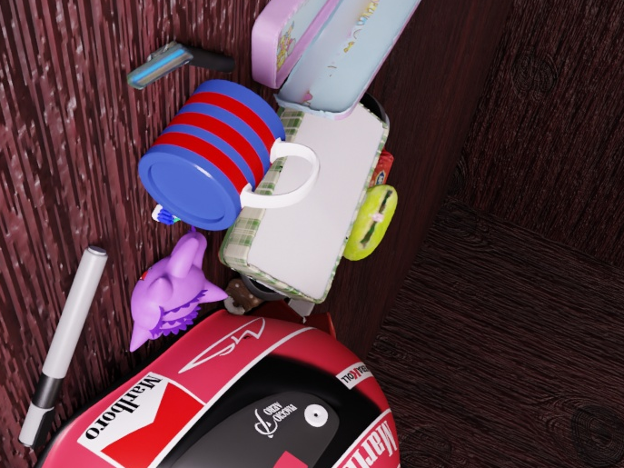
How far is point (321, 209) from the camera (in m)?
0.897
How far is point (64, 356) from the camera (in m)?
0.540
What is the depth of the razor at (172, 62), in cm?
55.6
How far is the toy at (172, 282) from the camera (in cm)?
65.1
